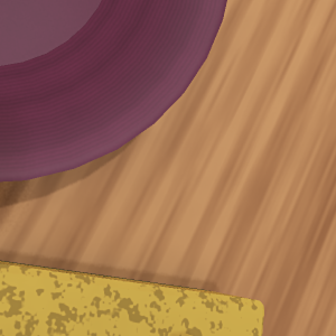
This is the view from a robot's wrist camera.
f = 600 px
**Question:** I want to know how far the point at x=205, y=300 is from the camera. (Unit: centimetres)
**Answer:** About 18.1 centimetres

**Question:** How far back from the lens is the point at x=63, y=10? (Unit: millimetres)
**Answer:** About 202 millimetres

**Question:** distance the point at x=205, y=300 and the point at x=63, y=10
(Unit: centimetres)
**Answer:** About 10.6 centimetres

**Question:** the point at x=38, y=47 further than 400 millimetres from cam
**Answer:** No

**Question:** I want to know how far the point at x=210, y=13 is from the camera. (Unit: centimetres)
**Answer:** About 21.0 centimetres

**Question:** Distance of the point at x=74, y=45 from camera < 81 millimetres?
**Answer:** No

